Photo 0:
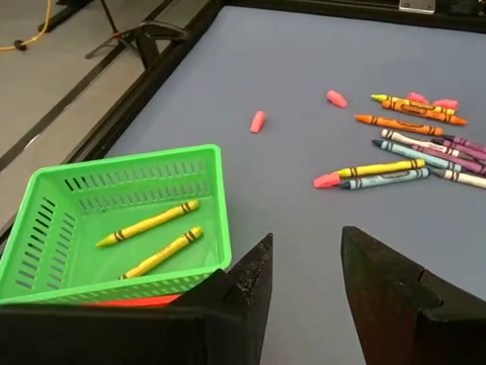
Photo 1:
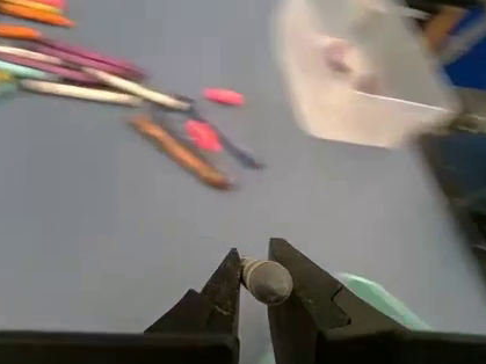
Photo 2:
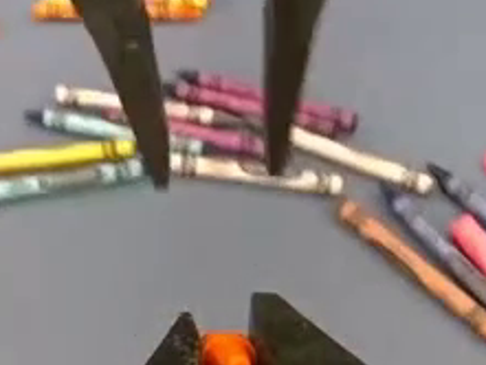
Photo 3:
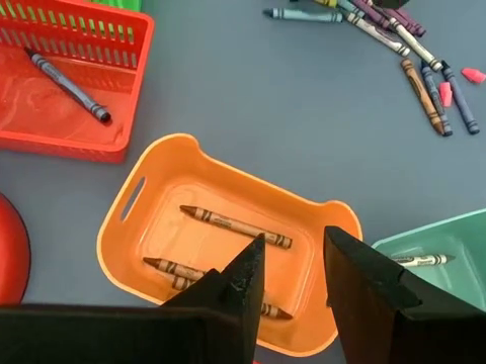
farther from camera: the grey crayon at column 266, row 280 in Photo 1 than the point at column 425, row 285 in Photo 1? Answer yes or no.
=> No.
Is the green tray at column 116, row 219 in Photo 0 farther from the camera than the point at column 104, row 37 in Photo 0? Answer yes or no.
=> No.
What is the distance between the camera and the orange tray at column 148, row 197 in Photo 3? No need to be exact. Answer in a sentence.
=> The camera depth at the orange tray at column 148, row 197 in Photo 3 is 239 millimeters.
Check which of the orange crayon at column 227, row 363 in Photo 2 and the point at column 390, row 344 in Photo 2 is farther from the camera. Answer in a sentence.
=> Between the orange crayon at column 227, row 363 in Photo 2 and the point at column 390, row 344 in Photo 2, the object deeper in the scene is the point at column 390, row 344 in Photo 2.
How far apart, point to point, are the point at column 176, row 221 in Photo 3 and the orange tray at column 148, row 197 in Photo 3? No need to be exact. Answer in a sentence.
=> The real-world distance between the point at column 176, row 221 in Photo 3 and the orange tray at column 148, row 197 in Photo 3 is approximately 31 millimeters.
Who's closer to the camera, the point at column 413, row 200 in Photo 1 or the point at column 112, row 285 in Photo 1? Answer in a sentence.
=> Of the point at column 413, row 200 in Photo 1 and the point at column 112, row 285 in Photo 1, the lower depth value goes to the point at column 112, row 285 in Photo 1.
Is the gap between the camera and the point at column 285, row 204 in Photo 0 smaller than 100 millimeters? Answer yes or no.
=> No.
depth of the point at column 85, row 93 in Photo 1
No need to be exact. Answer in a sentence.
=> Along the camera's viewing axis, the point at column 85, row 93 in Photo 1 is 284 millimeters out.
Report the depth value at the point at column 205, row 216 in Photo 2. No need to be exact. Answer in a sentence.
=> The estimated depth of the point at column 205, row 216 in Photo 2 from the camera is 315 millimeters.
